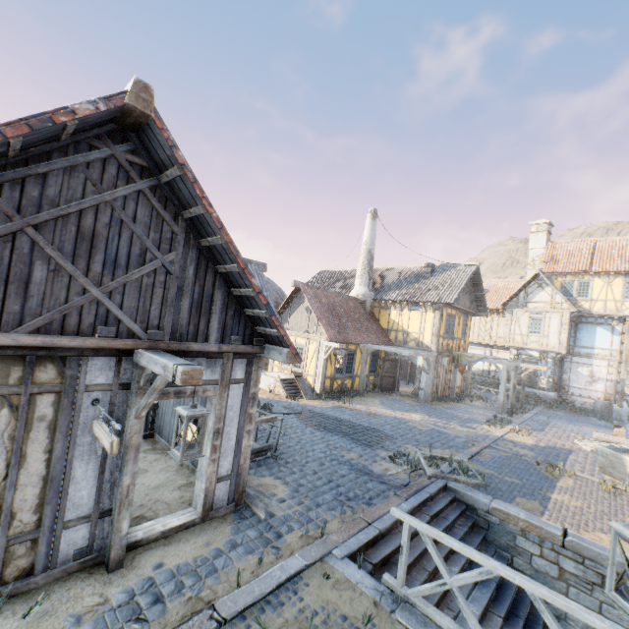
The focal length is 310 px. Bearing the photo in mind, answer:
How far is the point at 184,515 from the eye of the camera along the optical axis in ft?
17.5

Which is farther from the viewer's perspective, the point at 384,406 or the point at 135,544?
the point at 384,406

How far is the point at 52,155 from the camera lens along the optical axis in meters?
3.51

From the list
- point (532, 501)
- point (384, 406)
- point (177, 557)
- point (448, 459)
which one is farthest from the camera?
point (384, 406)

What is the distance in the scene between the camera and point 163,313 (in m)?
4.49

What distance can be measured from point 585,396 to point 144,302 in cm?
2887

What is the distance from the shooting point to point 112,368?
4312 mm

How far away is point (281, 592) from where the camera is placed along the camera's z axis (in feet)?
13.9

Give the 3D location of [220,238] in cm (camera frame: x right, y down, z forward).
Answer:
(-130, -106, 436)

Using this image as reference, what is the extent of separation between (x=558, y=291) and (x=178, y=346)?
88.5 feet

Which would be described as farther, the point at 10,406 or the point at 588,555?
the point at 588,555

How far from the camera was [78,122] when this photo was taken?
10.3 ft

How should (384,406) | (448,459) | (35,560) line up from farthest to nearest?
(384,406) > (448,459) > (35,560)

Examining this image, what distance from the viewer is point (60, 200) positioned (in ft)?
11.8

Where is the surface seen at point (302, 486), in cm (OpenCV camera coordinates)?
(-28, 387, 705)

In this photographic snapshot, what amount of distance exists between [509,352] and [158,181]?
28.0 meters

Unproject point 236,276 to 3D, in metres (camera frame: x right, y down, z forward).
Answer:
(-1.21, -0.59, 4.88)

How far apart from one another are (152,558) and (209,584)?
972mm

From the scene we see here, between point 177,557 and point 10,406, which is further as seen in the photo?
point 177,557

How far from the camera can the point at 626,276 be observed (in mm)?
21281

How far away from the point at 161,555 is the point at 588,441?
17.0 metres

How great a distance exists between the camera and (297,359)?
554cm

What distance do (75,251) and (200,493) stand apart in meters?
4.33
